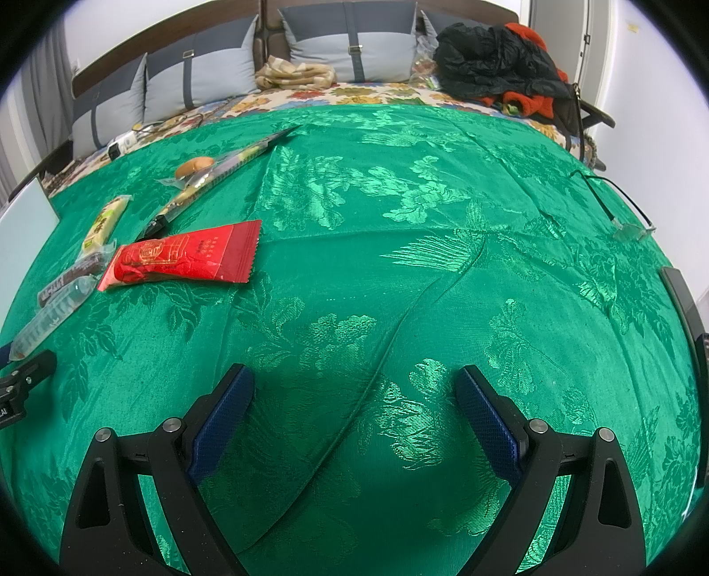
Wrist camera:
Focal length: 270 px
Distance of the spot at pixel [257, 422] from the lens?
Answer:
about 10.3 centimeters
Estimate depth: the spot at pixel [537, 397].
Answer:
about 10.5 centimeters
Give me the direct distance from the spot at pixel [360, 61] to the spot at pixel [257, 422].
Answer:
about 121.4 centimeters
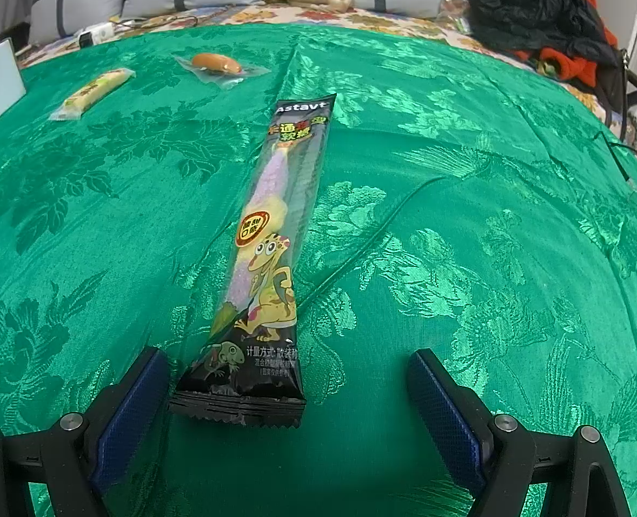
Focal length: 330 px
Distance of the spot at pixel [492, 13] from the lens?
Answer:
about 74.5 centimeters
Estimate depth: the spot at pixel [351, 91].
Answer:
about 26.2 centimeters
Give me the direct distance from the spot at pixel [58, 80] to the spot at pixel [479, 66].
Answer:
about 60.9 centimeters
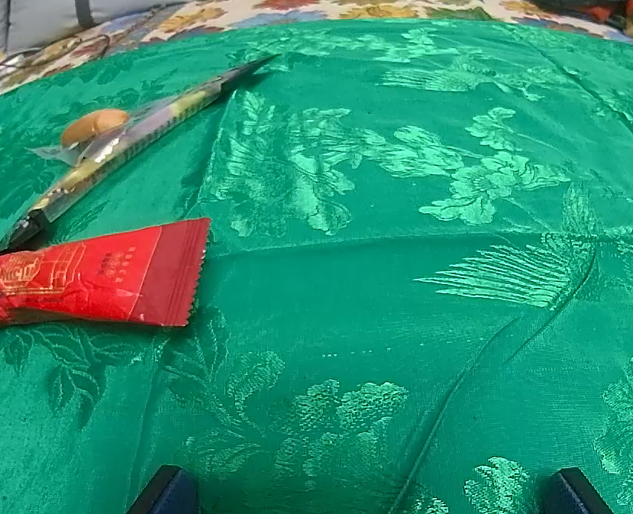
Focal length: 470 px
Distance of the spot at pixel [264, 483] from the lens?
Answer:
about 11.0 centimeters
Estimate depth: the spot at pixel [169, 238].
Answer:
about 15.5 centimeters
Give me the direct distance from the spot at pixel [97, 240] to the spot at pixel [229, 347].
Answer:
about 6.1 centimeters
